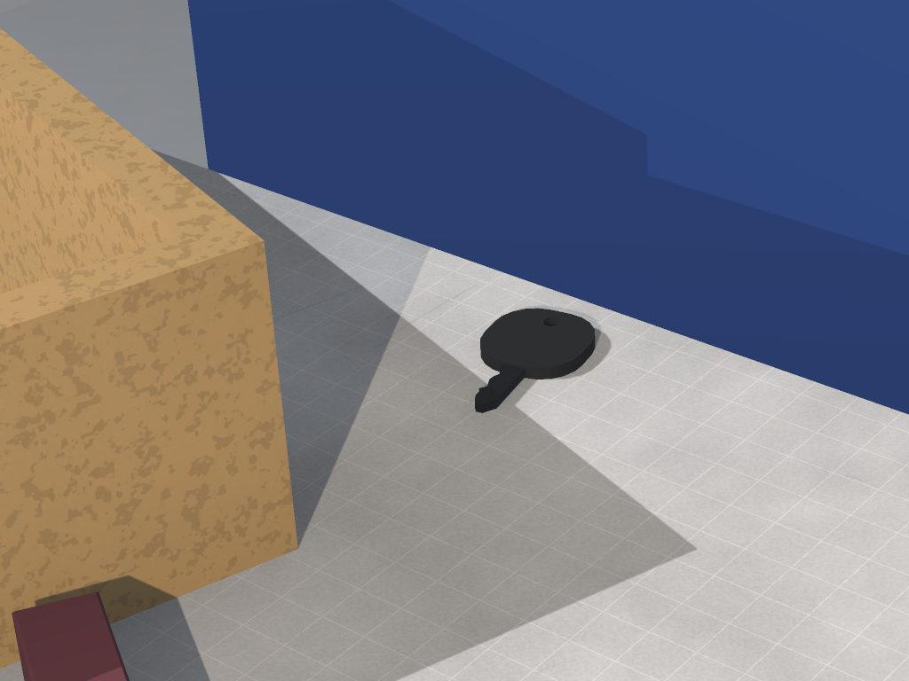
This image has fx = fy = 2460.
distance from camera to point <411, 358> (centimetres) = 58.7
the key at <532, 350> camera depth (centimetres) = 58.1
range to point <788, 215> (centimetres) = 100.3
